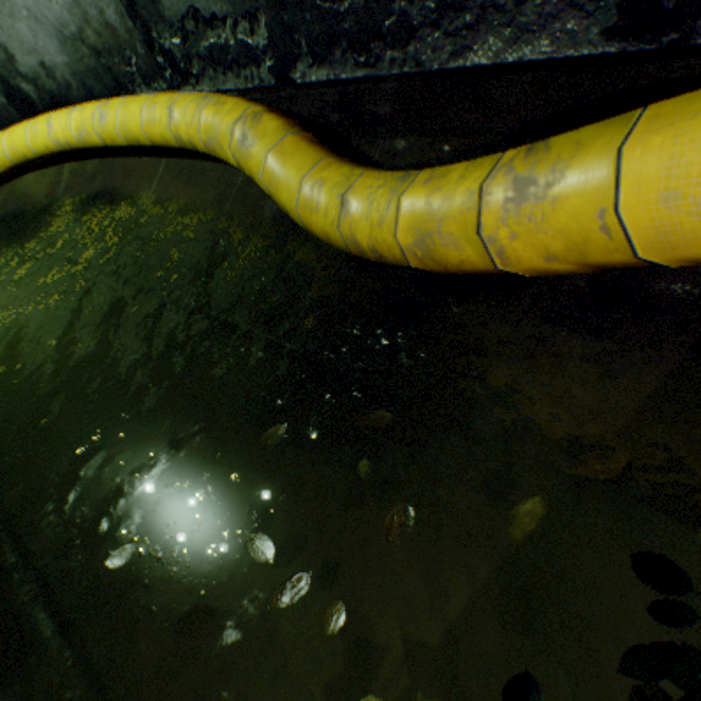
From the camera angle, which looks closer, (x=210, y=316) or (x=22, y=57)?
(x=210, y=316)

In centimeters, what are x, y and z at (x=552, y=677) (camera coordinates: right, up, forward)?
(58, -95, 161)

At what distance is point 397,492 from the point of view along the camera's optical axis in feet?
7.32

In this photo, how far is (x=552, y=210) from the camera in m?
1.72

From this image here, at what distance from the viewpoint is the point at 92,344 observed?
4030 mm

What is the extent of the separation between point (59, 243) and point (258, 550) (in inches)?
182

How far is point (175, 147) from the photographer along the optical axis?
4444 mm

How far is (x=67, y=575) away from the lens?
2.54m

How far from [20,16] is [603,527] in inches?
253

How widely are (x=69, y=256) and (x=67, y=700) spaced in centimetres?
416

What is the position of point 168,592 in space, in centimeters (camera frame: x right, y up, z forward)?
(-79, -105, 227)

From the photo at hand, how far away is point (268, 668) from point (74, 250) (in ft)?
14.6

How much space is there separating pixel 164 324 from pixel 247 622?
2.33 m

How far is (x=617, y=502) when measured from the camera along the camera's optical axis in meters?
1.86

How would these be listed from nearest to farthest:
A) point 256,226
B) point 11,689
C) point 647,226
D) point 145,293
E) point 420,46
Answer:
point 647,226, point 11,689, point 420,46, point 256,226, point 145,293

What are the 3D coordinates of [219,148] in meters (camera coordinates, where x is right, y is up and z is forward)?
(-0.89, 1.32, 3.85)

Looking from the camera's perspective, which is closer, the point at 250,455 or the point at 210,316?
the point at 250,455

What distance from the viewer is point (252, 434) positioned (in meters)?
2.76

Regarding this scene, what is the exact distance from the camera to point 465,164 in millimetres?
2144

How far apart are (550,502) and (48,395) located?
132 inches

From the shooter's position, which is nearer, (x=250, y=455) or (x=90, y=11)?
(x=250, y=455)

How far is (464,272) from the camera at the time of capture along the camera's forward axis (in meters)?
2.25

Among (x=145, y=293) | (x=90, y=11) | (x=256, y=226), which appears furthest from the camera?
(x=90, y=11)
